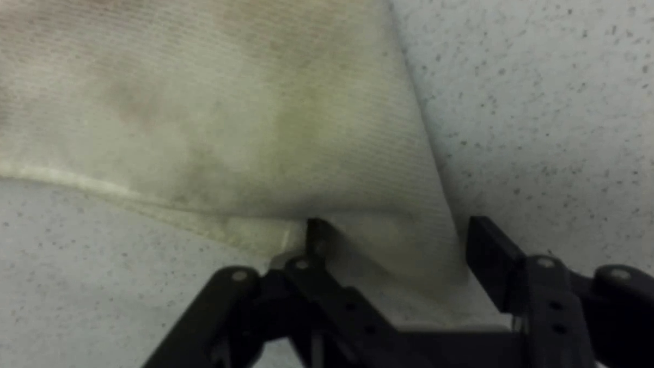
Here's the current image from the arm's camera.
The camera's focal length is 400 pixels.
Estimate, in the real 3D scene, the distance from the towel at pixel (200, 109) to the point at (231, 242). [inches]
A string stretched from the towel at pixel (200, 109) to the point at (231, 242) would measure 2.3 inches.

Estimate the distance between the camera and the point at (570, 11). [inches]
Looking through the camera, the point at (570, 11) is about 5.6 inches away.

